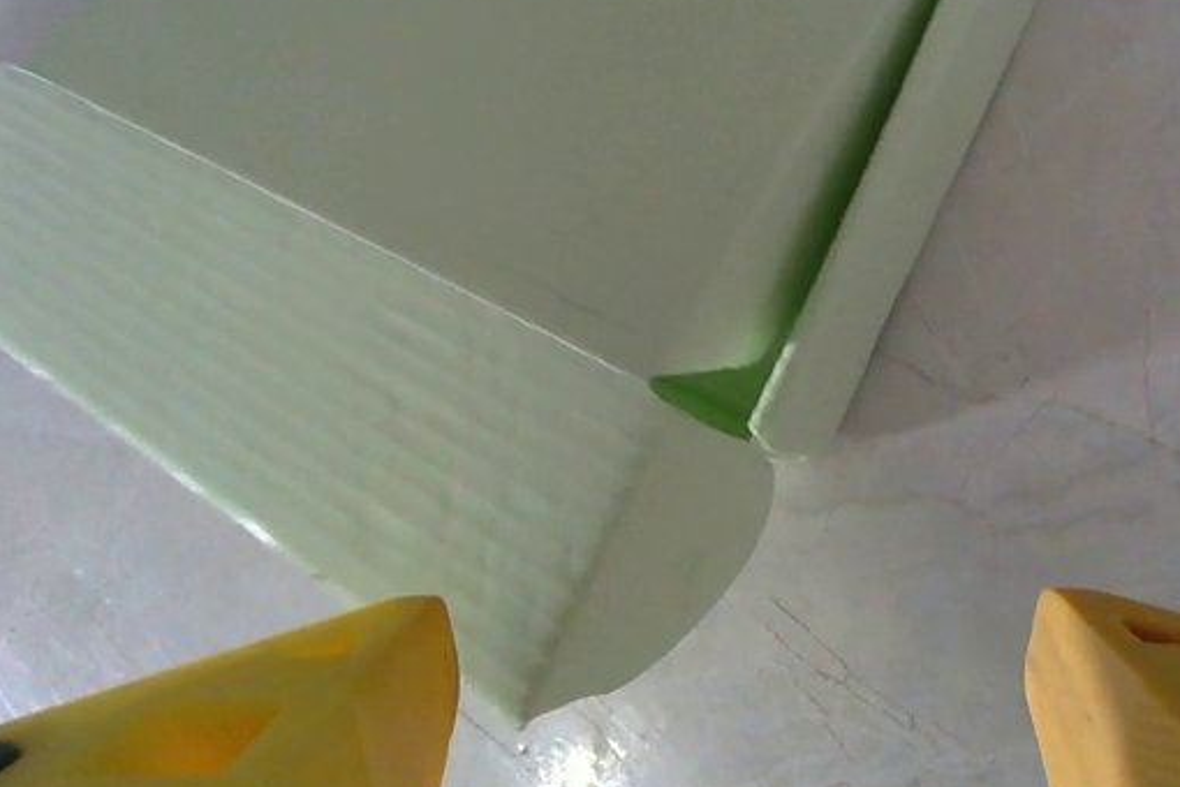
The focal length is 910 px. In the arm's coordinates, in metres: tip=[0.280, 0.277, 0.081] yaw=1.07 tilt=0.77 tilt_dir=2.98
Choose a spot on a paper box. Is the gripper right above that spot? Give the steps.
Paper box: pixel (531, 68)
Where the gripper would land: (864, 603)
Gap right in the picture ~ -0.034 m
Gap up in the picture ~ 0.077 m
Picture right, in the arm's axes = (cos(yaw), sin(yaw)) = (cos(1.07), sin(1.07)) = (0.480, 0.877)
Picture up, in the arm's axes = (-sin(yaw), cos(yaw)) = (-0.877, 0.480)
Move = gap right * picture right + gap up * picture up = -0.034 * (0.480, 0.877) + 0.077 * (-0.877, 0.480) = (-0.084, 0.007) m
New position = tip + move = (0.280, 0.277) + (-0.084, 0.007) = (0.196, 0.284) m
Length of the move = sqrt((-0.084)**2 + 0.007**2) = 0.084 m
Lined up (within 0.02 m)? 0.084 >= 0.02, so no
